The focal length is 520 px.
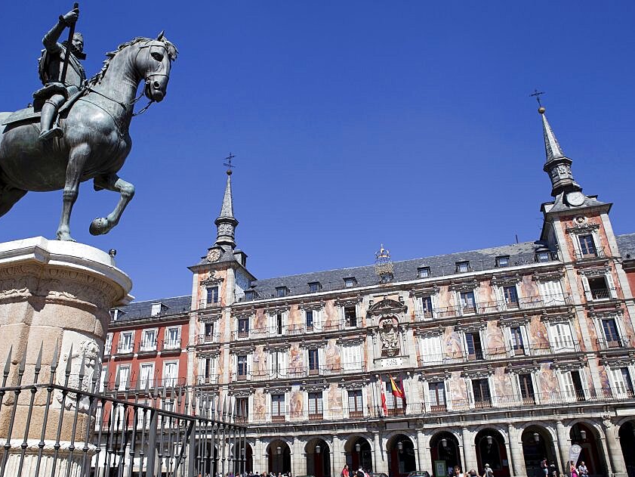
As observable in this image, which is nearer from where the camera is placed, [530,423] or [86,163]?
[86,163]

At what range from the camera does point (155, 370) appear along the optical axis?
38545 millimetres

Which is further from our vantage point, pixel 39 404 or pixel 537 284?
pixel 537 284

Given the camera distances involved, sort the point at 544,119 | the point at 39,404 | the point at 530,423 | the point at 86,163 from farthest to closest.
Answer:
the point at 544,119
the point at 530,423
the point at 86,163
the point at 39,404

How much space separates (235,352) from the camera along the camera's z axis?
3732cm

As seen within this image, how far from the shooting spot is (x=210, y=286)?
4019 cm

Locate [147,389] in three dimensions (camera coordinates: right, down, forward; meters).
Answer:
(-1.44, 1.28, 4.32)

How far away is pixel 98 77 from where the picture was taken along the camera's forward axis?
17.9ft

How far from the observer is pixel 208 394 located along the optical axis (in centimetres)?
536

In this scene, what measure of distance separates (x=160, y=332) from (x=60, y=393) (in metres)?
37.6

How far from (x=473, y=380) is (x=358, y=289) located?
966 centimetres

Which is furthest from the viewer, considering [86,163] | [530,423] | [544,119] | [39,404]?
[544,119]

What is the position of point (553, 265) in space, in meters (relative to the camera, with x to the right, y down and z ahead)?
(15.41, 1.79, 34.53)

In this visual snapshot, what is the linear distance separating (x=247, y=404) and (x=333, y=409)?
6161mm

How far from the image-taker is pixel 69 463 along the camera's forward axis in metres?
3.24

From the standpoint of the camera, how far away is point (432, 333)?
3505cm

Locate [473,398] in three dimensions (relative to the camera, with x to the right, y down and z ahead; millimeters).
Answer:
(9737, 10054, 32836)

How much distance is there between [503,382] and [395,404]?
22.6 ft

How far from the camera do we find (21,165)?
5147 mm

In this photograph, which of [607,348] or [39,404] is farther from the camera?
[607,348]

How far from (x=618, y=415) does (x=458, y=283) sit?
1172 centimetres

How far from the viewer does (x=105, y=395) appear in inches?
143

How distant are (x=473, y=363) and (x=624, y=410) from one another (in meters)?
8.38
